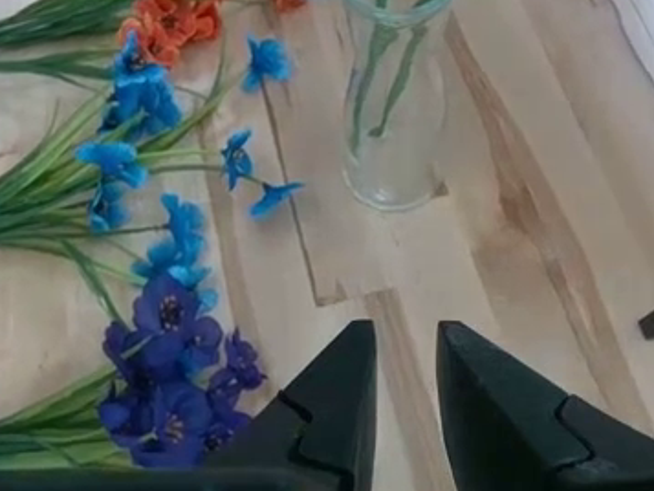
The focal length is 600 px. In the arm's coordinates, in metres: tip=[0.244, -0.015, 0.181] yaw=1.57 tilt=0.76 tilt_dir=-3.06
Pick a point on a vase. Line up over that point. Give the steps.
Vase: pixel (407, 138)
Where the gripper would land: (415, 441)
Gap right in the picture ≈ 0.001 m
Gap up in the picture ≈ 0.168 m
Picture right, in the arm's axes = (cos(yaw), sin(yaw)) = (cos(1.57), sin(1.57)) = (0.001, 1.000)
Picture up, in the arm's axes = (-sin(yaw), cos(yaw)) = (-1.000, 0.001)
Move = gap right × picture right + gap up × picture up = 0.001 × (0.001, 1.000) + 0.168 × (-1.000, 0.001) = (-0.168, 0.001) m
Target = tip + move = (0.244, -0.015) + (-0.168, 0.001) = (0.076, -0.014) m
Length of the move = √((-0.168)² + 0.001²) = 0.168 m
Lined up to begin with (within 0.02 m)? 0.168 ≥ 0.02, so no
